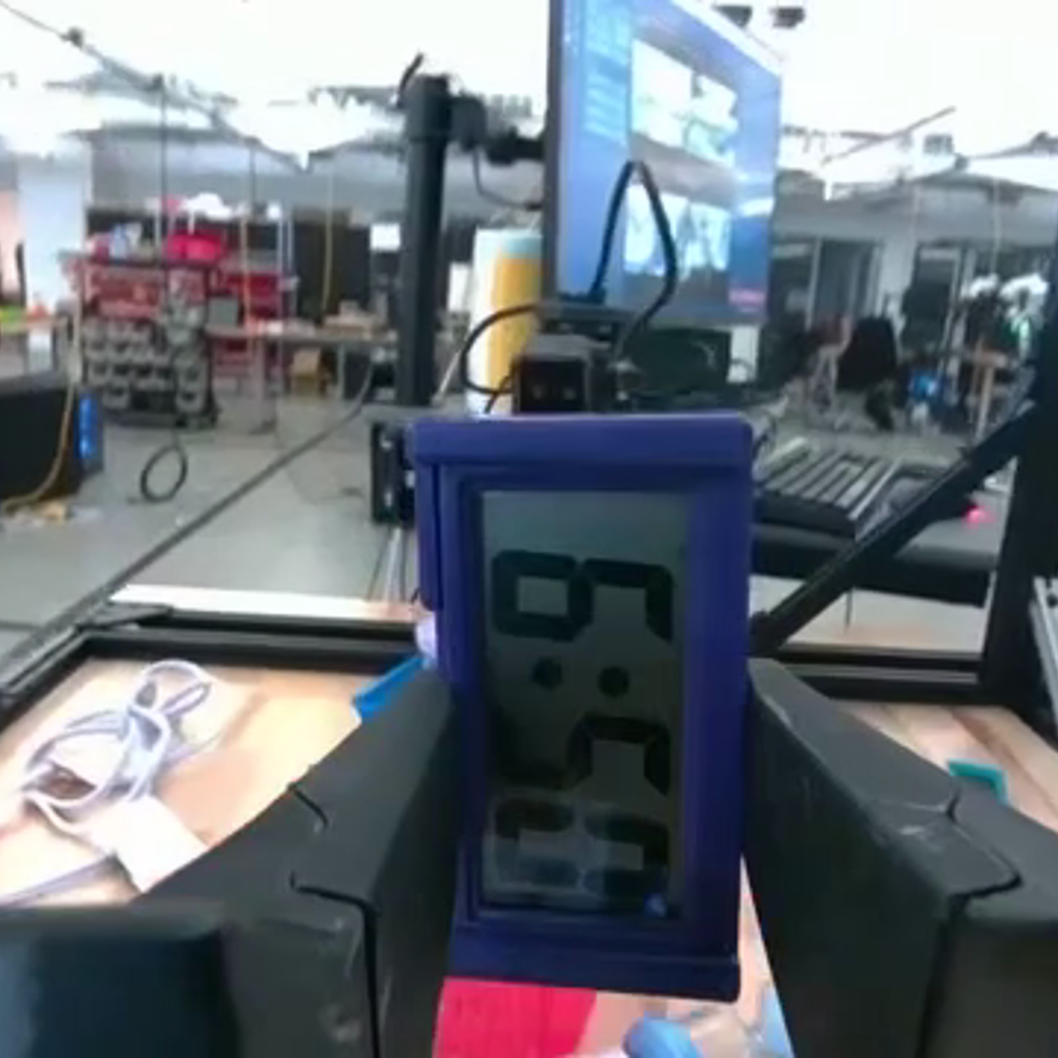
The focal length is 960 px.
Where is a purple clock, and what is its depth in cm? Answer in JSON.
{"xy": [580, 692], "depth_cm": 9.4}
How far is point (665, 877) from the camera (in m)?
0.095
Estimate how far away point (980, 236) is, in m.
4.716
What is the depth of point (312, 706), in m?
0.683
